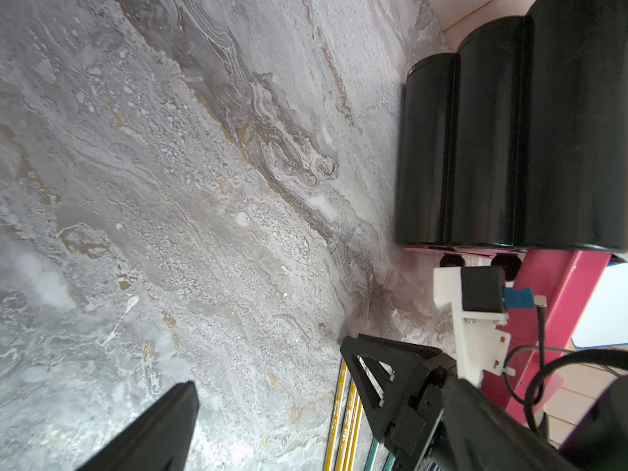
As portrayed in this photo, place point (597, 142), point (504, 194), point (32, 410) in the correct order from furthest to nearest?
point (504, 194) > point (597, 142) > point (32, 410)

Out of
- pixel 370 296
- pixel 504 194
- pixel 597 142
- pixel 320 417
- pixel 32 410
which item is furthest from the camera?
pixel 370 296

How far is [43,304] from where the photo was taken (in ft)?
0.46

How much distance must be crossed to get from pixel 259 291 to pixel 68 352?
113 mm

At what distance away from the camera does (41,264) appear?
140 millimetres

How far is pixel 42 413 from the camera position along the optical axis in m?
0.14

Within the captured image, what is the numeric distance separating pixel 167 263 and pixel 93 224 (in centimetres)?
4.3

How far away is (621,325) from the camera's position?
466mm

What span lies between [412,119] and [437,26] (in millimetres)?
185

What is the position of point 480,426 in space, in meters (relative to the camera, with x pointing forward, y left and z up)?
(0.073, -0.048, -0.051)

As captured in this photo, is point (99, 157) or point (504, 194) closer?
point (99, 157)

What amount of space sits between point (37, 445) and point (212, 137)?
0.19m

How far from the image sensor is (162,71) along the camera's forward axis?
0.17 metres

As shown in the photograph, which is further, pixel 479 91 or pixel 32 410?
pixel 479 91

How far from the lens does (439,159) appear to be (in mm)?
265

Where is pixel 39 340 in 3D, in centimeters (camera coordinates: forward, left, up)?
(13.9, 14.2, -5.1)

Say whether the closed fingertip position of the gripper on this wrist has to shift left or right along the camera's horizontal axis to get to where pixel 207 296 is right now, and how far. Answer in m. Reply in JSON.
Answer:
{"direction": "left", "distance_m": 0.078}

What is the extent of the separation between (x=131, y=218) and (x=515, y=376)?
294mm

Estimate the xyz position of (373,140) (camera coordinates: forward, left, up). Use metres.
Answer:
(0.292, -0.066, 0.098)

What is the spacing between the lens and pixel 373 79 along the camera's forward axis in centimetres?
29.2

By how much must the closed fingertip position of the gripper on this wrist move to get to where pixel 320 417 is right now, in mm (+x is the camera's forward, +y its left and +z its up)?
(155, -5, -110)

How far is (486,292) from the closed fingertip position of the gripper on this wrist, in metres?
0.13

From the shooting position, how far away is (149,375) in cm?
16.8

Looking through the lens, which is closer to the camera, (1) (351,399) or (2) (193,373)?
(2) (193,373)

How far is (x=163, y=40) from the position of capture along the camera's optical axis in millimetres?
174

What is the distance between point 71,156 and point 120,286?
0.235 ft

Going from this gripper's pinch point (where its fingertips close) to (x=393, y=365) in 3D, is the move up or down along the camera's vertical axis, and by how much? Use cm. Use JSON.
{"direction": "down", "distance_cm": 4.4}
